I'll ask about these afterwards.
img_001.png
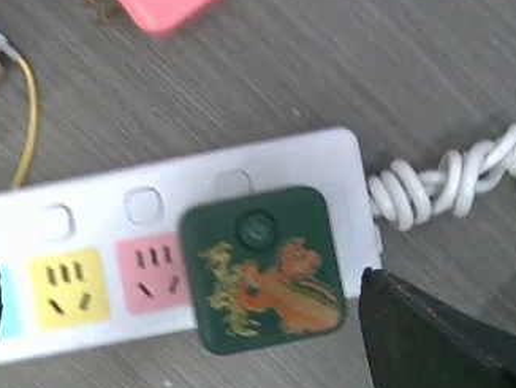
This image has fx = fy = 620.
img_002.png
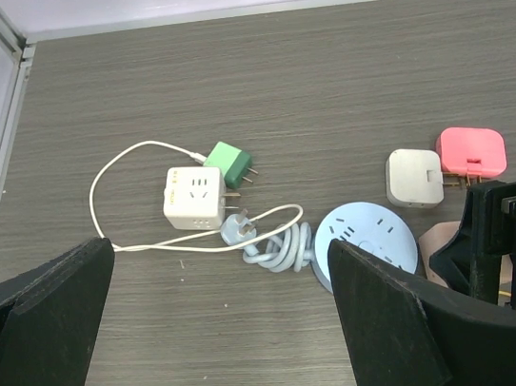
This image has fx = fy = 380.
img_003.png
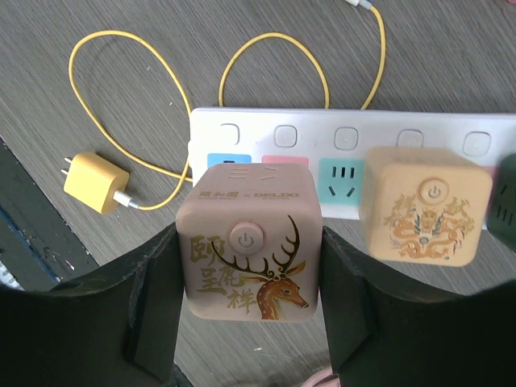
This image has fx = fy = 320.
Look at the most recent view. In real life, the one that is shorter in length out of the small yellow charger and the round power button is the round power button.
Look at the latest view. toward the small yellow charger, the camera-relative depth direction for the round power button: farther
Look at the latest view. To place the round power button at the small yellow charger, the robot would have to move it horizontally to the left in the image.
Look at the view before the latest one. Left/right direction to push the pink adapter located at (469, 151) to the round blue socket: left.
